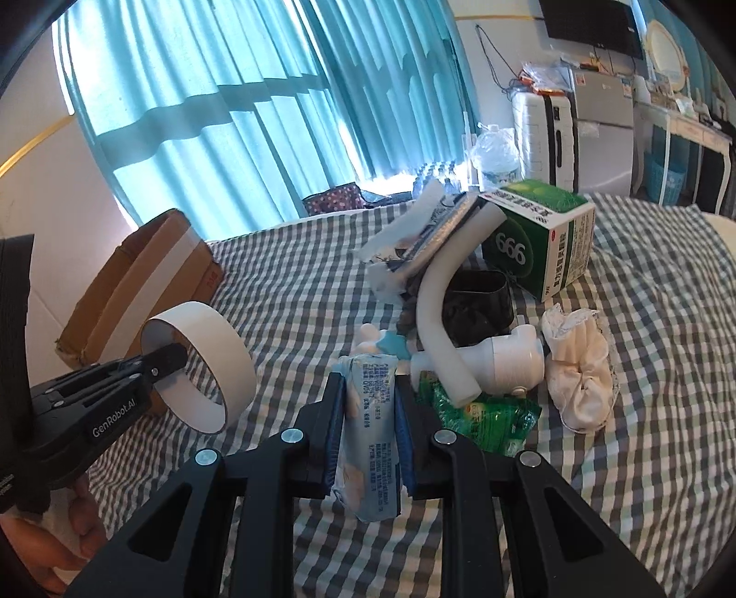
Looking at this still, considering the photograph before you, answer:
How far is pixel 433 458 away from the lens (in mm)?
69

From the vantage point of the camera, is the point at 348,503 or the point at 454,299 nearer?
the point at 348,503

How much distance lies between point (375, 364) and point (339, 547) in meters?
0.157

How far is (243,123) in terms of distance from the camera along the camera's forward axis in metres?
0.929

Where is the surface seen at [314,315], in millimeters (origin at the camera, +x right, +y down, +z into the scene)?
(-57, 7, 306)

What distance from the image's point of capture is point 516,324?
0.709 feet

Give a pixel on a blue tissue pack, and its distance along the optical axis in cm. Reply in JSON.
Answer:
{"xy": [368, 437], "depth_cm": 9.5}

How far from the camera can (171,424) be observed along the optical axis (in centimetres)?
26.6

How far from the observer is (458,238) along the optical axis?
8.52 inches

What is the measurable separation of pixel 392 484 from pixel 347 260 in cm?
29.1

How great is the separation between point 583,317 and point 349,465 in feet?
0.563

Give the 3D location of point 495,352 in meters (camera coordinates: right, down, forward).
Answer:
(0.086, 0.029, 0.176)

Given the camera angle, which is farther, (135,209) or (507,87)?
(507,87)

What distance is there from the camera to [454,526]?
43 mm

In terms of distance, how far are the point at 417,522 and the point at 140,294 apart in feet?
1.220

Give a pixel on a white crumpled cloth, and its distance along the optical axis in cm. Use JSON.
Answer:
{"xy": [579, 368], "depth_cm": 15.6}

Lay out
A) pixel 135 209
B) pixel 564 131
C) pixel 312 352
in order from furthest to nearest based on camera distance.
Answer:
pixel 564 131
pixel 135 209
pixel 312 352

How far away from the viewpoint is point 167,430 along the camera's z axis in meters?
0.261

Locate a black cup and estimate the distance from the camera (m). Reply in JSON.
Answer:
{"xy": [478, 304], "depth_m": 0.205}

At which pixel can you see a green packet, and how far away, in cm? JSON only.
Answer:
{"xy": [491, 414], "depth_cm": 15.9}

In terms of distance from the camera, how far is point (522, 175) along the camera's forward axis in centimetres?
129.1
